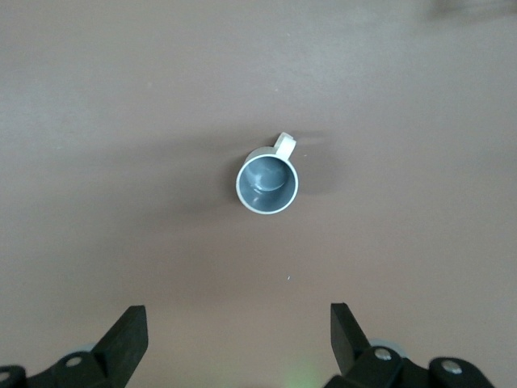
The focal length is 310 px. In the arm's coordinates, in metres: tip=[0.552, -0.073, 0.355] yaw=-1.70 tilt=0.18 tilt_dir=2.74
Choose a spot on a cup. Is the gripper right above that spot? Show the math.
Cup: pixel (266, 185)
Where the gripper would land: (262, 169)
Error right in the image ≈ 0.007 m
Error up in the image ≈ -0.026 m
Image right, in the arm's axes = (cos(yaw), sin(yaw)) = (cos(-1.70), sin(-1.70)) = (-0.129, -0.992)
Image up, in the arm's axes = (-sin(yaw), cos(yaw)) = (0.992, -0.129)
Move = error right × image right + error up × image up = 0.007 × (-0.129, -0.992) + (-0.026) × (0.992, -0.129) = (-0.027, -0.004) m
Target = tip + move = (0.552, -0.073) + (-0.027, -0.004) = (0.525, -0.077) m
Distance to move = √((-0.027)² + (-0.004)²) = 0.027 m
Lined up (within 0.02 m)? 0.027 ≥ 0.02, so no
